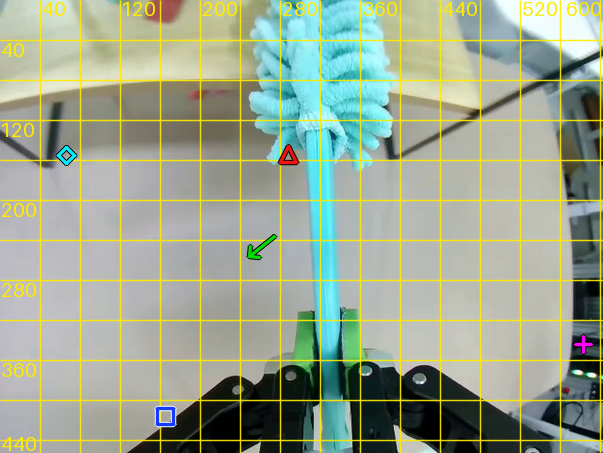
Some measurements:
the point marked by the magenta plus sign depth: 1.563 m
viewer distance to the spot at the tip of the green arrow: 0.348 m
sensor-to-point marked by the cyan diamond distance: 0.299 m
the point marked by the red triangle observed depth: 0.370 m
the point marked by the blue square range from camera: 0.308 m
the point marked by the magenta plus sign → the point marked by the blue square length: 2.343 m
